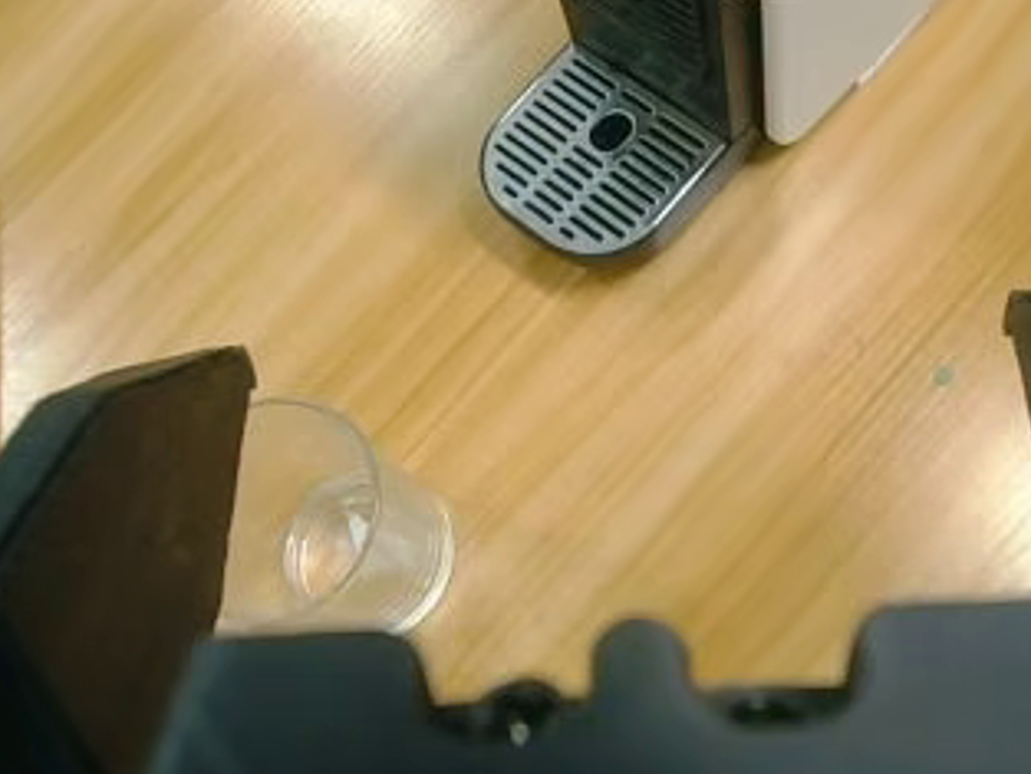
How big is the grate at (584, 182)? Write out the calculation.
True span ≈ 7.3 cm
Opposite edges: (547, 238), (646, 90)
Span in pixels = √((646 - 547)² + (238 - 90)²) = 178 px
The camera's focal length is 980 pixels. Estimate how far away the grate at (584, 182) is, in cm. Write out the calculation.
Distance from the camera = focal length × true span / span in pixels = 980 × 7.3 / 178 = 40.2 cm
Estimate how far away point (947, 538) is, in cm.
34.5
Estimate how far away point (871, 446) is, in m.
0.359
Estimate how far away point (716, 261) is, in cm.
39.1
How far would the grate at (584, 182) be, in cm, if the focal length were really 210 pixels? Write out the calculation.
Distance from the camera = focal length × true span / span in pixels = 210 × 7.3 / 178 = 8.6 cm
